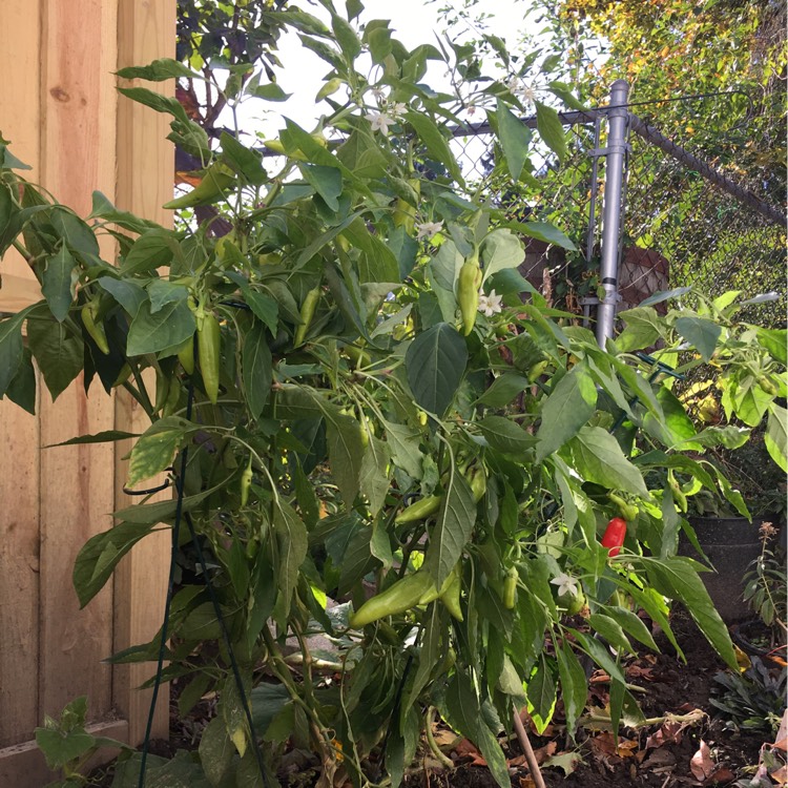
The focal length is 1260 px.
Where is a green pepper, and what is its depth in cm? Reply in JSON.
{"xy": [209, 353], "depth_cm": 110.9}
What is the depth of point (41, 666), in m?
1.831
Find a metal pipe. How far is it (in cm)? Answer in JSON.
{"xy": [612, 208], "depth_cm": 294.8}
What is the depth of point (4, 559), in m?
1.786
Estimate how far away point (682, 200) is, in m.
4.102
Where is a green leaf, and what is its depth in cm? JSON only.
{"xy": [451, 529], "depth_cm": 113.3}
